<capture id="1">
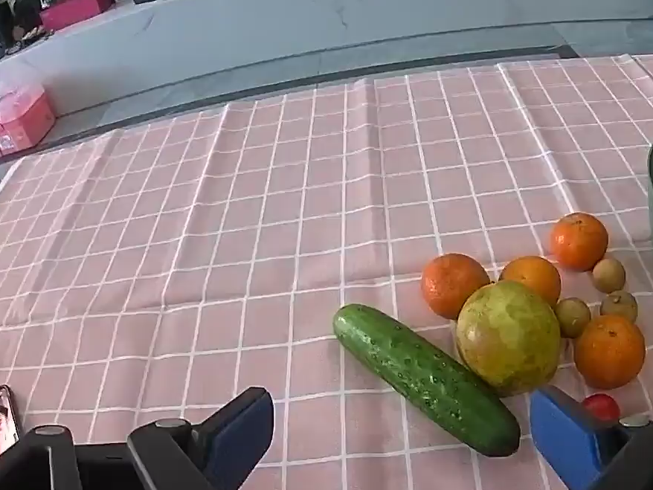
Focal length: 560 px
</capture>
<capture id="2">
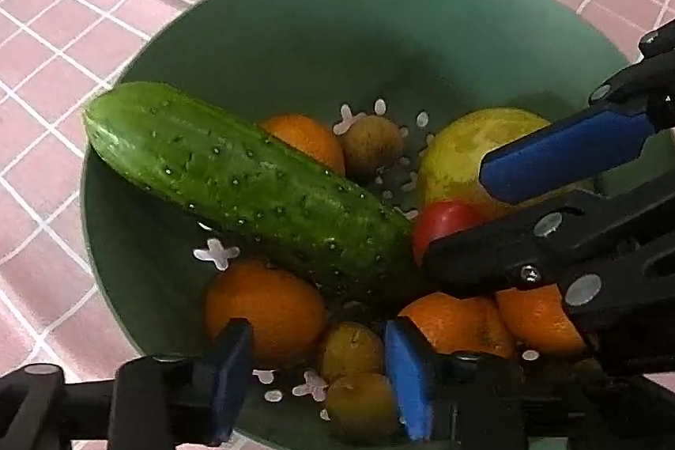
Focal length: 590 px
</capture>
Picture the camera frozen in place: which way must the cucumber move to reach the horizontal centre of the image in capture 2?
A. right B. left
A

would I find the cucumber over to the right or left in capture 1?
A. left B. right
B

